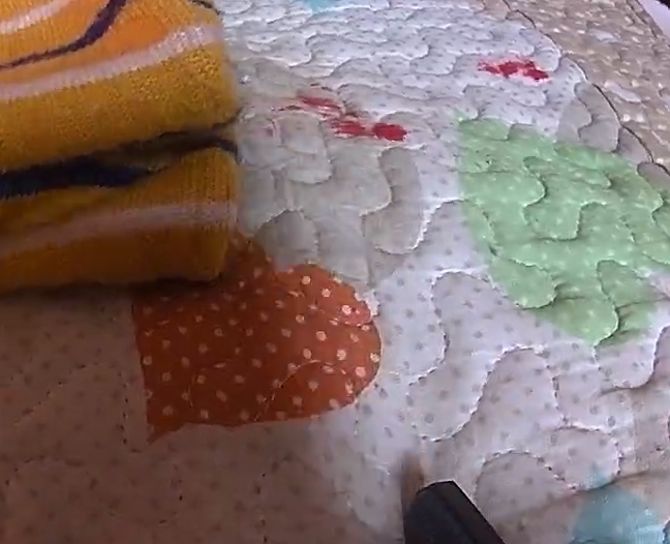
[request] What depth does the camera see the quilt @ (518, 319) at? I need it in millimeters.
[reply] 143 mm
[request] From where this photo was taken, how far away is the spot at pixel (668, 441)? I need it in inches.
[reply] 4.8 in
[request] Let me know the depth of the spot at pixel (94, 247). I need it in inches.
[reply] 5.0 in
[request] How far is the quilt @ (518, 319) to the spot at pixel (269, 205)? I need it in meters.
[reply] 0.069 m
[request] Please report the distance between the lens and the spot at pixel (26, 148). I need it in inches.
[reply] 4.4 in
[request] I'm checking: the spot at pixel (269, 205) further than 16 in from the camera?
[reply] no
